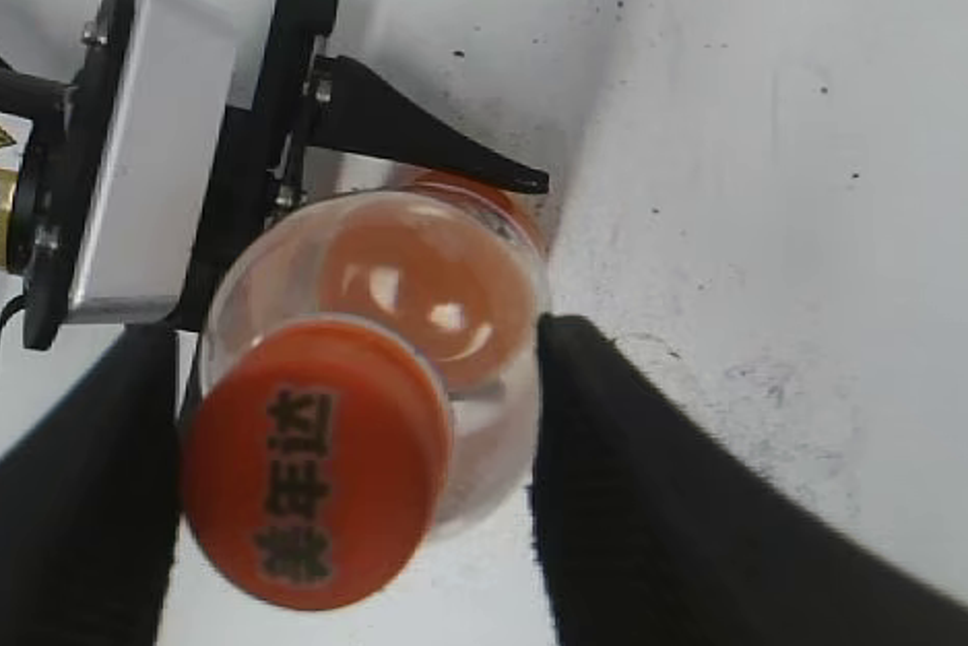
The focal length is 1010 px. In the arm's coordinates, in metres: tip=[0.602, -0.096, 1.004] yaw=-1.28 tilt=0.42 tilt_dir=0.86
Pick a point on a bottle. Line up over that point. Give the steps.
Bottle: pixel (368, 420)
Spot straight below the gripper: (359, 404)
Gap right in the image ≈ 0.002 m
Gap up in the image ≈ -0.001 m
Image right, in the arm's axes = (cos(yaw), sin(yaw)) = (cos(-1.28), sin(-1.28)) = (0.287, -0.958)
Image up, in the arm's axes = (-sin(yaw), cos(yaw)) = (0.958, 0.287)
Move = gap right × image right + gap up × image up = 0.002 × (0.287, -0.958) + (-0.001) × (0.958, 0.287) = (0.000, -0.002) m
Goal = tip + move = (0.602, -0.096) + (0.000, -0.002) = (0.602, -0.098) m
Distance to move = √(0.000² + (-0.002)²) = 0.002 m
Lined up before moving (within 0.02 m)? 0.002 < 0.02, so yes
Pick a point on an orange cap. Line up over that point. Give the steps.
Orange cap: pixel (316, 446)
Spot straight below the gripper: (359, 404)
Gap right in the image ≈ -0.003 m
Gap up in the image ≈ -0.003 m
Image right, in the arm's axes = (cos(yaw), sin(yaw)) = (cos(-1.28), sin(-1.28)) = (0.287, -0.958)
Image up, in the arm's axes = (-sin(yaw), cos(yaw)) = (0.958, 0.287)
Move = gap right × image right + gap up × image up = -0.003 × (0.287, -0.958) + (-0.003) × (0.958, 0.287) = (-0.004, 0.002) m
Goal = tip + move = (0.602, -0.096) + (-0.004, 0.002) = (0.598, -0.094) m
Distance to move = √((-0.004)² + 0.002²) = 0.004 m
Lined up before moving (within 0.02 m)? 0.004 < 0.02, so yes
